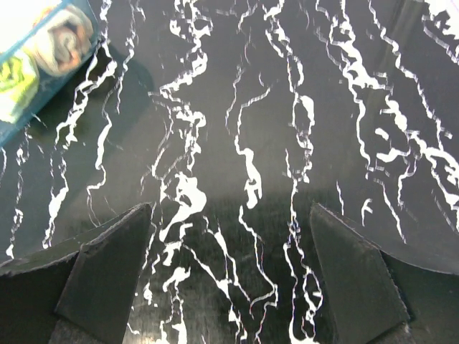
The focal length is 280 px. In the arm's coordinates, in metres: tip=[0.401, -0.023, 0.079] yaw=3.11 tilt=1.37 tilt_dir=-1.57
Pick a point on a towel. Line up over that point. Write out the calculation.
Towel: pixel (19, 78)
Going straight down, the gripper lands at: (245, 243)
Offset right in the image ≈ -0.212 m
Offset up in the image ≈ 0.159 m
Image right, in the arm's axes = (cos(yaw), sin(yaw)) = (cos(3.11), sin(3.11)) = (-1.000, 0.032)
Image up, in the arm's axes = (-sin(yaw), cos(yaw)) = (-0.032, -1.000)
Move = offset right × image right + offset up × image up = -0.212 × (-1.000, 0.032) + 0.159 × (-0.032, -1.000) = (0.207, -0.166) m
Target = tip + move = (0.401, -0.023) + (0.207, -0.166) = (0.608, -0.189) m
Length of the move = √(0.207² + (-0.166)²) = 0.265 m
Lined up before the move (within 0.02 m)? 0.265 ≥ 0.02, so no
